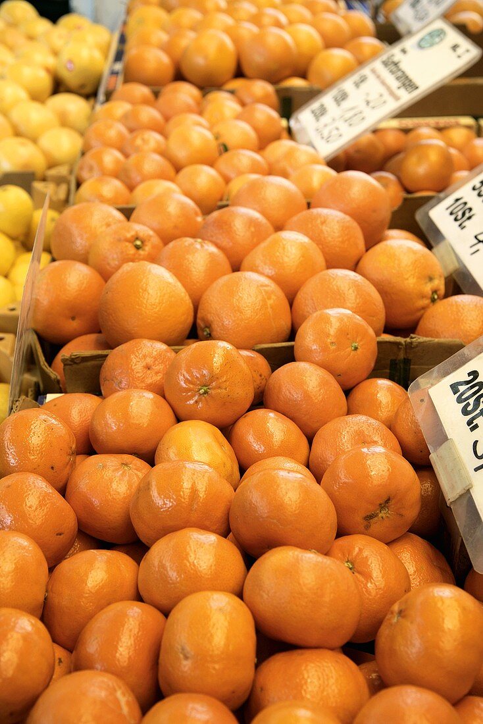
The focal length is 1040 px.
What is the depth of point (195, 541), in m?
0.700
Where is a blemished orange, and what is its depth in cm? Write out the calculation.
Position in the image: (209, 649)
Edge pixels: (209, 695), (210, 591)
Size in pixels = √((210 − 209)² + (695 − 591)²) = 104 px
Actual size ≈ 6.4 cm
Depth = focal length × actual size ÷ size in pixels = 1040 × 6.4 ÷ 104 = 64.0 cm
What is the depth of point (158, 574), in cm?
69.6
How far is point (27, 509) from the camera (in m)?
0.748
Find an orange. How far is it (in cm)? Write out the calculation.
Position in the image: (127, 640)
Edge pixels: (103, 608), (154, 701)
Size in pixels = √((154 − 103)² + (701 − 608)²) = 106 px
Actual size ≈ 6.8 cm
Depth = focal length × actual size ÷ size in pixels = 1040 × 6.8 ÷ 106 = 66.7 cm
